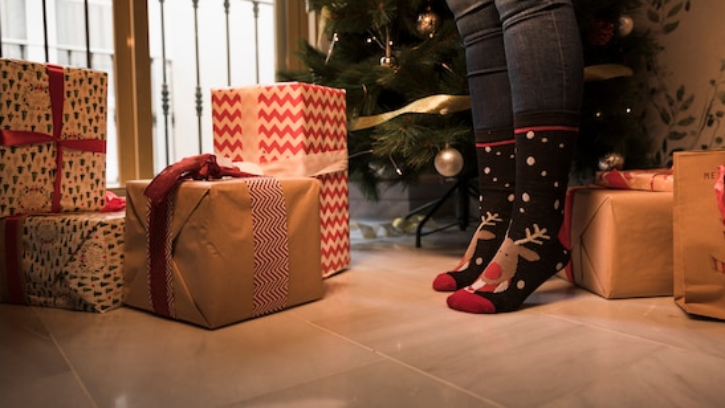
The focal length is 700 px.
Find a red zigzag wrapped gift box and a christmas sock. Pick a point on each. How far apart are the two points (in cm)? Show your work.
Red zigzag wrapped gift box: at (293, 146), depth ≈ 127.6 cm
Christmas sock: at (529, 217), depth ≈ 104.9 cm
Gap in the image plane ≈ 40.9 cm
Depth gap = 127.6 - 104.9 = 22.7 cm
Straight-line distance = √(gap in the image plane² + depth gap²) = √(40.9² + 22.7²) = 46.8 cm
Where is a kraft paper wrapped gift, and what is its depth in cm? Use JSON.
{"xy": [227, 249], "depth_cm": 98.1}
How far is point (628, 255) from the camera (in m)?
1.131
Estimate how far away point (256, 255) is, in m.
1.024
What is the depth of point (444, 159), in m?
1.433
